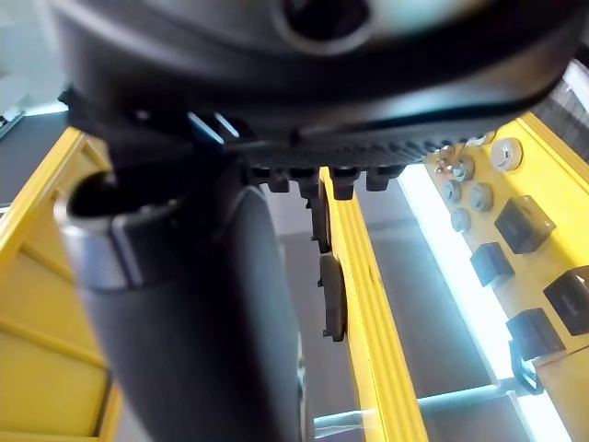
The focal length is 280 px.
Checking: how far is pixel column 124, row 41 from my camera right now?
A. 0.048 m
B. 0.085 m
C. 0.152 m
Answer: A
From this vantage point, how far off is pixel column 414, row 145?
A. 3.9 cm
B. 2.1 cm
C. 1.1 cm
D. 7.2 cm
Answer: D
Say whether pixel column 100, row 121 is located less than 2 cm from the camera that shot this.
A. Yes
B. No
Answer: B
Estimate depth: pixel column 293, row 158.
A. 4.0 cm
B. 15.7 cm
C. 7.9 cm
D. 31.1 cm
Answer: C
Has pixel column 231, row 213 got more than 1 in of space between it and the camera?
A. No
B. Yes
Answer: B
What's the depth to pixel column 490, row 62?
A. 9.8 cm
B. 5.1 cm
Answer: B
